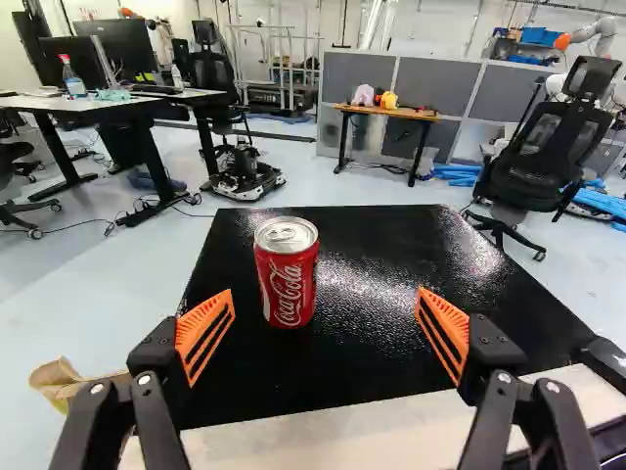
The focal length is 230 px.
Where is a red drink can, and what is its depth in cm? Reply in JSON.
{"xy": [286, 276], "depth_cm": 20.7}
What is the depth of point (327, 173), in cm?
277.7
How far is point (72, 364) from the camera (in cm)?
92.7
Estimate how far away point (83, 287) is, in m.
1.24
